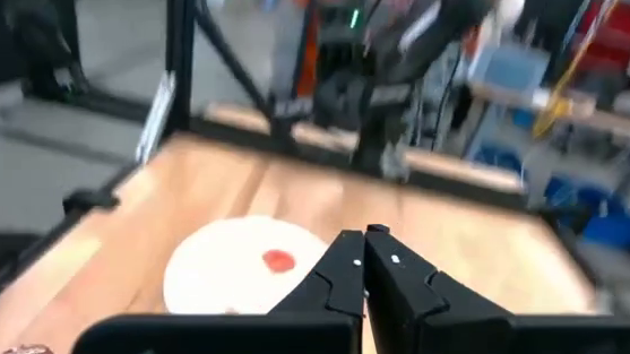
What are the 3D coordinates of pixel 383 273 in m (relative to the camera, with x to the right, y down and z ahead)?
(0.015, 0.021, 0.078)

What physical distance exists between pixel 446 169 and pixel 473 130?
1783 millimetres

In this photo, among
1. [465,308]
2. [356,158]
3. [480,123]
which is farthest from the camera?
[480,123]

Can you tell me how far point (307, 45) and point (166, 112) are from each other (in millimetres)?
1930

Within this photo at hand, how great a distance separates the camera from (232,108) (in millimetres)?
789

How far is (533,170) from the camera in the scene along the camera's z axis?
2892 mm

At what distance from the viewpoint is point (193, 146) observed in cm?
65.0

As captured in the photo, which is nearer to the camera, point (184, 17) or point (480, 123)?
point (184, 17)

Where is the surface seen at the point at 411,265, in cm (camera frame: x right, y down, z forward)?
(2.0, 1.9, 7.7)

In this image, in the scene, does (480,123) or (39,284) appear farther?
(480,123)

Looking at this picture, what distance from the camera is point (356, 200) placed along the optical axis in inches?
24.13

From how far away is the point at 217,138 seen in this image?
67.2cm

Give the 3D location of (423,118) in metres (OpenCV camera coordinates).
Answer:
(0.650, -0.351, 2.175)

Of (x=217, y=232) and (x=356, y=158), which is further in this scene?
(x=356, y=158)

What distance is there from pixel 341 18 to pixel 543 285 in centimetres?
47.2

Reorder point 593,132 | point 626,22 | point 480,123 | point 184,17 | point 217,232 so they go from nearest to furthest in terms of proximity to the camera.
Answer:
point 217,232 → point 184,17 → point 480,123 → point 626,22 → point 593,132

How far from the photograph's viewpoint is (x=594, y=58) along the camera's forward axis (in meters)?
3.231

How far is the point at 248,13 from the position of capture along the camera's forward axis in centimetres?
405.3

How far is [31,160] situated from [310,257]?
1903mm

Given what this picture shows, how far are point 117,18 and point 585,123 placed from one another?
12.051 feet

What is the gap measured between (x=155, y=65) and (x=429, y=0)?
281.8 centimetres

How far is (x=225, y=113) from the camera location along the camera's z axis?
2.482 feet

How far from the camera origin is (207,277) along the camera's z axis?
39.5cm
